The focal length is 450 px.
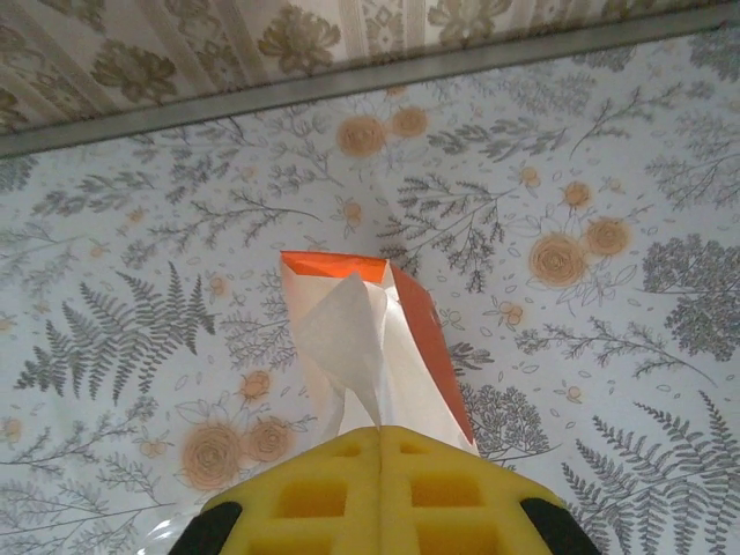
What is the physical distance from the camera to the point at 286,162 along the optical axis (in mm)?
368

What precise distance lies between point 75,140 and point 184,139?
0.10 metres

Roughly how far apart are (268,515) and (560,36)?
446 mm

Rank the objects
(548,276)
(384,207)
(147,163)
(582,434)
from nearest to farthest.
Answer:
1. (582,434)
2. (548,276)
3. (384,207)
4. (147,163)

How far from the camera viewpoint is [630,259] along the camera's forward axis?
32.5 centimetres

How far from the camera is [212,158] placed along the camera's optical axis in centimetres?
37.4

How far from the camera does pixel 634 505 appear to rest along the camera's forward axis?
0.28 metres

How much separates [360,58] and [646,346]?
0.33 m

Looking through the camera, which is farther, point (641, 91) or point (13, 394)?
point (641, 91)

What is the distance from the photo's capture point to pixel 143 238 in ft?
1.18

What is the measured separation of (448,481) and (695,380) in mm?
309

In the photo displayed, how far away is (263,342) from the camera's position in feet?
1.08

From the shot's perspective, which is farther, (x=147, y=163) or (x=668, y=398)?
(x=147, y=163)

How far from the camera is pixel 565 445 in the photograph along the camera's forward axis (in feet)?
0.97

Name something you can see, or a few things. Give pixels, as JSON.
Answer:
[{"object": "white paper coffee filter", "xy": [342, 335]}]

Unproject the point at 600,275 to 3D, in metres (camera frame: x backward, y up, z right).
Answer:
(-0.324, 0.001, 0.164)

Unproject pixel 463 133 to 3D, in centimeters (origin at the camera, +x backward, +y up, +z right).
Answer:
(-36.2, 11.5, 7.2)

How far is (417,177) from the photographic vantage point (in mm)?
355
